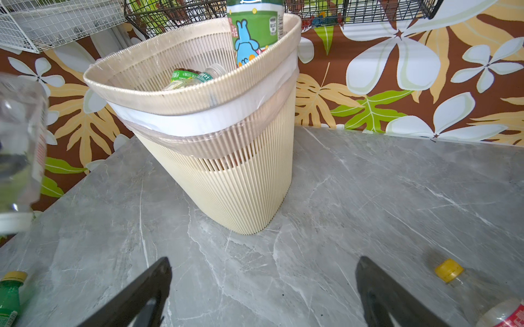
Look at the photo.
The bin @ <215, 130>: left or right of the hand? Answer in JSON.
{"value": "left"}
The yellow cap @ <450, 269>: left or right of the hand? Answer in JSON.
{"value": "right"}
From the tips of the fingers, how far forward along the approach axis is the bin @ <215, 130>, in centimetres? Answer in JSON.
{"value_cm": 10.8}
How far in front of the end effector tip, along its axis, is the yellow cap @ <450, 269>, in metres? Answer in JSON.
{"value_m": 0.104}
